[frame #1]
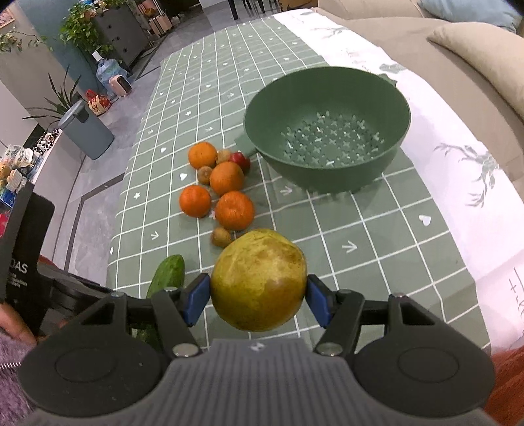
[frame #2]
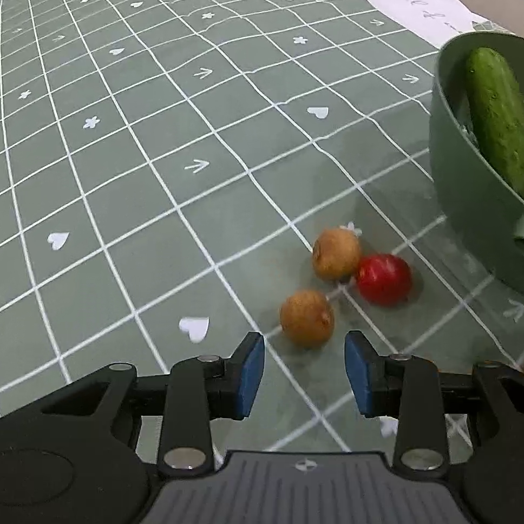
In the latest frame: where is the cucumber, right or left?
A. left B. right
B

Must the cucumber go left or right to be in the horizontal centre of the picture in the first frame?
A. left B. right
B

